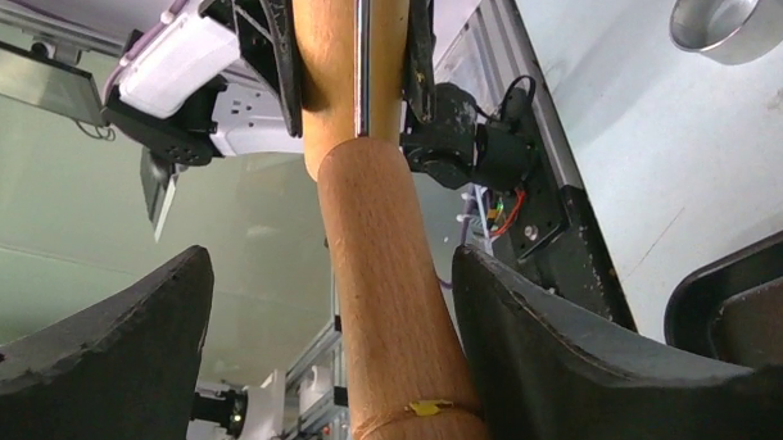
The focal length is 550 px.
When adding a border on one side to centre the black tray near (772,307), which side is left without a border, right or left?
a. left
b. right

a

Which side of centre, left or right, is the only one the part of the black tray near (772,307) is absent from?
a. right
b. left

b

